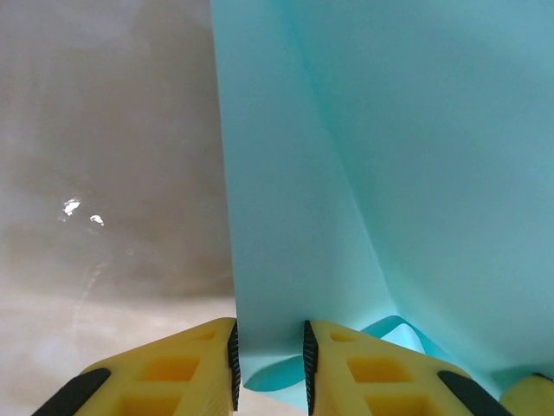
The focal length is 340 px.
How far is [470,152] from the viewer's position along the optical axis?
0.10 m

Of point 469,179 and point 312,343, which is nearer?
point 312,343

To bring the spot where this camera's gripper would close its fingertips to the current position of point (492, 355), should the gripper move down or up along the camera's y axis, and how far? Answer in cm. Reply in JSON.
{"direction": "down", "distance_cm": 2.2}

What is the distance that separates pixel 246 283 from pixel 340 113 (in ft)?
0.17

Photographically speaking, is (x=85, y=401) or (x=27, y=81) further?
(x=27, y=81)

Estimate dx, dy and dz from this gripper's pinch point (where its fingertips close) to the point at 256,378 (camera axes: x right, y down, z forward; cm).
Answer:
(-0.5, 1.5, 0.6)

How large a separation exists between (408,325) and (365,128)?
7.0cm

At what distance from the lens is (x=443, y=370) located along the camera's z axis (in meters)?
0.06

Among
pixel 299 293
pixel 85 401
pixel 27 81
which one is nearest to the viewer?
pixel 85 401

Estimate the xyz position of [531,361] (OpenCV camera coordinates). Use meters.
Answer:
(0.104, 0.060, 0.134)

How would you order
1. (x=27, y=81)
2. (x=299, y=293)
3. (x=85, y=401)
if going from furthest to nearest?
(x=299, y=293)
(x=27, y=81)
(x=85, y=401)

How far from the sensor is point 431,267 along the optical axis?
0.372 feet

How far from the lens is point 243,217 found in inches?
3.69

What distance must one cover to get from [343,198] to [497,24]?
0.06 metres

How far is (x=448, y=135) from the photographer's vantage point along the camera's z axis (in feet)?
0.32

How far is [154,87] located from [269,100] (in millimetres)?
28

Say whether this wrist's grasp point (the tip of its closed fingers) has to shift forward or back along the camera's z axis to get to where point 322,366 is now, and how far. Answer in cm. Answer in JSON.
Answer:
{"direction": "back", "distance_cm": 2.5}

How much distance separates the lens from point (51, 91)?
7.7cm

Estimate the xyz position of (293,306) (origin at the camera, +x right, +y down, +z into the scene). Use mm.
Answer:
(6, 27, 98)

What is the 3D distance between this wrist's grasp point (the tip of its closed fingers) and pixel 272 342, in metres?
0.004

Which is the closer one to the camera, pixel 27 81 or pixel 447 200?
pixel 27 81

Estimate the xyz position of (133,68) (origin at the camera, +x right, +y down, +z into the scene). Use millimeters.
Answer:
(-32, -33, 78)

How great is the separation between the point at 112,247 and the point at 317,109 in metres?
0.07

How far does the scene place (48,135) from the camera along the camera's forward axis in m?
0.08

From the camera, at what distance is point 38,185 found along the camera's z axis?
0.278ft

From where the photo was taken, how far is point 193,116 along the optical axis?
84 mm
